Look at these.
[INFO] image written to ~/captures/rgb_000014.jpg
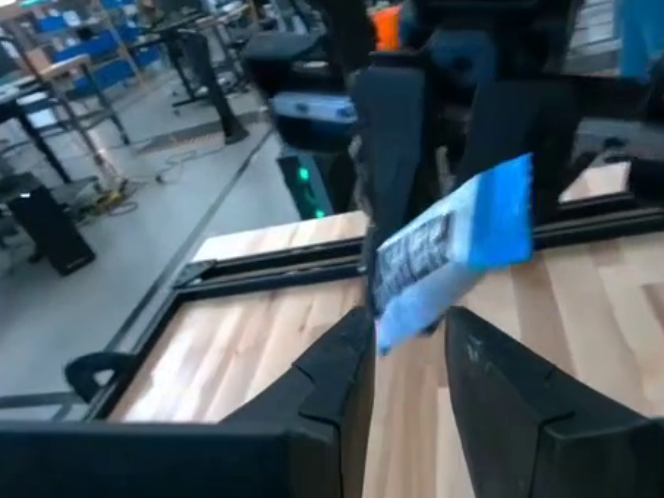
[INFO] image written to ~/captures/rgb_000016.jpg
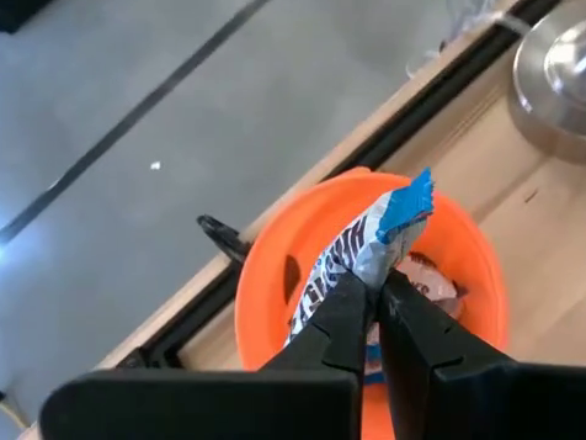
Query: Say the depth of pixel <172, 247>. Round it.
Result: It's roughly 5 ft from the lens.
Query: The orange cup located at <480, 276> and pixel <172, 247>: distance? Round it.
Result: Around 5 ft.
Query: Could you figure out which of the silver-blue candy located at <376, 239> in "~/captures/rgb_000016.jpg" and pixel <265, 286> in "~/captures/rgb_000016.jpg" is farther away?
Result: Farther: pixel <265, 286> in "~/captures/rgb_000016.jpg"
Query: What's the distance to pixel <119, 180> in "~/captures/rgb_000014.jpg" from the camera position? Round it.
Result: Depth: 14 ft.
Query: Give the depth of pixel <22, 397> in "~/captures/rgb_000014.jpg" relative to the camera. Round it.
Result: Pixel <22, 397> in "~/captures/rgb_000014.jpg" sits about 8 ft away.
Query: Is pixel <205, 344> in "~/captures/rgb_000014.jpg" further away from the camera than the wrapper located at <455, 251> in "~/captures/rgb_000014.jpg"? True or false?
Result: True
